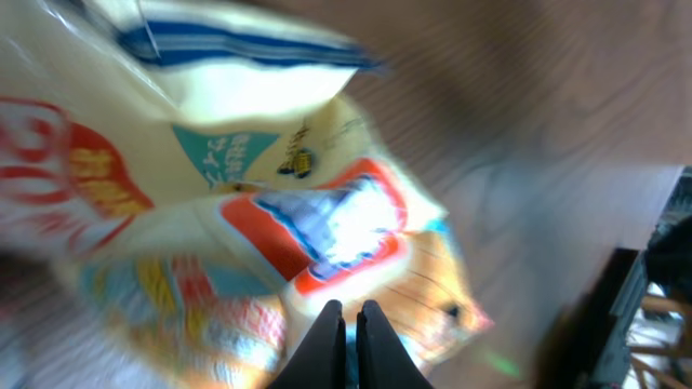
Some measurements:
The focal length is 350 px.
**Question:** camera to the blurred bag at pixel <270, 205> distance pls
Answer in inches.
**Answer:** 5.1 in.

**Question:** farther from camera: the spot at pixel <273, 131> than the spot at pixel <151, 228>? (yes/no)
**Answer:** Yes.

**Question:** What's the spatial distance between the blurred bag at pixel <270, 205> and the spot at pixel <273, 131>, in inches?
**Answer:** 1.4 in.

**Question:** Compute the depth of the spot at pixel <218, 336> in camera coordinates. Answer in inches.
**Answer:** 5.0 in.

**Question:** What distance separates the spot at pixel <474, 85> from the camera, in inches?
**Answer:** 9.0 in.

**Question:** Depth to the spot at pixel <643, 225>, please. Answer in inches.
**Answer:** 18.3 in.

